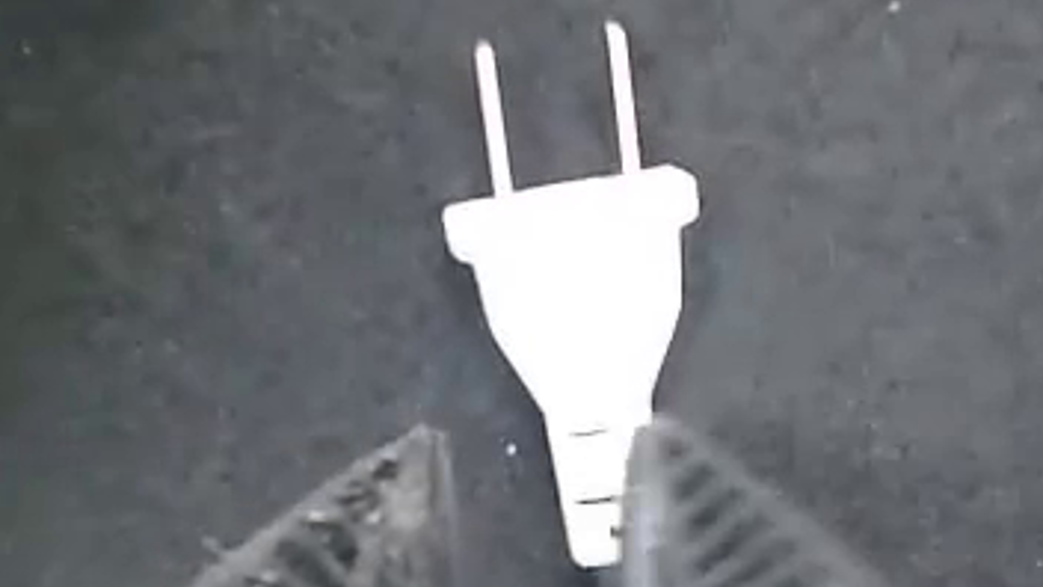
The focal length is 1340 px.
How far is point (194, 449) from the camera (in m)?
0.135
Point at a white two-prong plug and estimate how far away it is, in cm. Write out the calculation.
Location: (573, 274)
Edge pixels: (473, 270), (680, 310)
Apparent size = sqrt((680 - 473)^2 + (310 - 270)^2) = 211 px
Real size ≈ 2.1 cm
Depth = focal length * real size / apparent size = 1340 * 2.1 / 211 = 13.3 cm
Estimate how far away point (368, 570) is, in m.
0.106
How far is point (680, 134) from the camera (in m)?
0.138
